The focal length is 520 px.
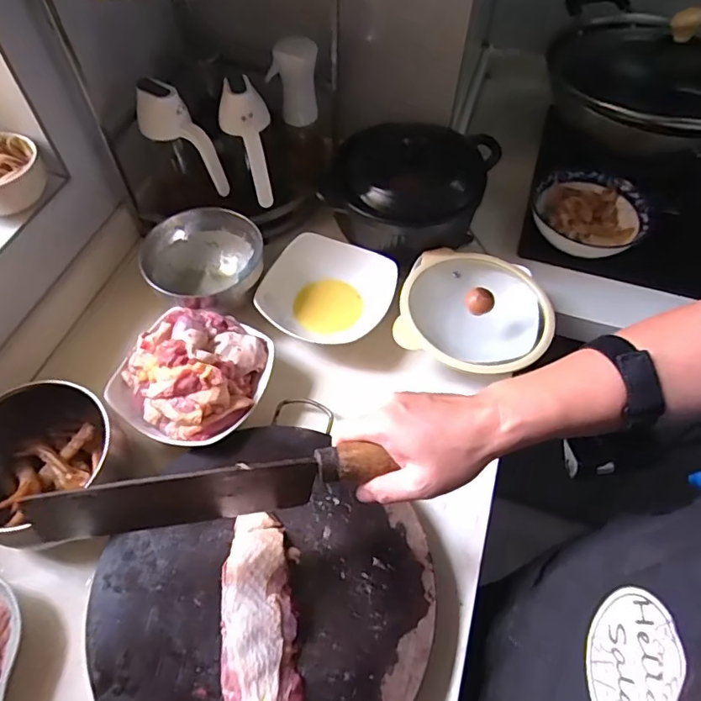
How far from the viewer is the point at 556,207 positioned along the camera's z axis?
2.555ft

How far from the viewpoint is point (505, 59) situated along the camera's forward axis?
3.333 feet

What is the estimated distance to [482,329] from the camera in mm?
672

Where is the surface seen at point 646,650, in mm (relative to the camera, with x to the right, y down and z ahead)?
(134, 136, 234)

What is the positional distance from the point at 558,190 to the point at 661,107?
208mm

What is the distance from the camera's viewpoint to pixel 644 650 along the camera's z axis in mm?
235

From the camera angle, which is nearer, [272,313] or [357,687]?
[357,687]

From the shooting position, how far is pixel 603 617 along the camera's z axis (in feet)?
0.87

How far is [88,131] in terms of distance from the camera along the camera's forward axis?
0.64 metres

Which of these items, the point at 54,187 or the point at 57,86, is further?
the point at 54,187

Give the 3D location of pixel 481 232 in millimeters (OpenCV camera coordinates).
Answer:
(221, -200, 874)

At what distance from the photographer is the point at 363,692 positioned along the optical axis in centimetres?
45.1

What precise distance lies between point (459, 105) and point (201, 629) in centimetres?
109.1

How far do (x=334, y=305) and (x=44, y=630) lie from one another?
0.49 meters

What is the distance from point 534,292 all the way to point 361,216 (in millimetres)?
245

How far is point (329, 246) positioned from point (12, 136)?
1.311 feet

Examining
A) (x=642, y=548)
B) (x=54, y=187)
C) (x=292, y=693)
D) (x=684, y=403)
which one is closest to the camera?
(x=642, y=548)

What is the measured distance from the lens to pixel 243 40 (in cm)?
75.8

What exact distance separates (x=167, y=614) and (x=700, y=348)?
500 millimetres

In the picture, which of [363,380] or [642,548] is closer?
[642,548]

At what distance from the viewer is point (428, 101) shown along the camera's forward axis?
44.89 inches

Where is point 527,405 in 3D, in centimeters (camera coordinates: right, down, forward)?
(13.1, 4.1, 38.3)

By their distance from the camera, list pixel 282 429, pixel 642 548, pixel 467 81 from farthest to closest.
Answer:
pixel 467 81 → pixel 282 429 → pixel 642 548
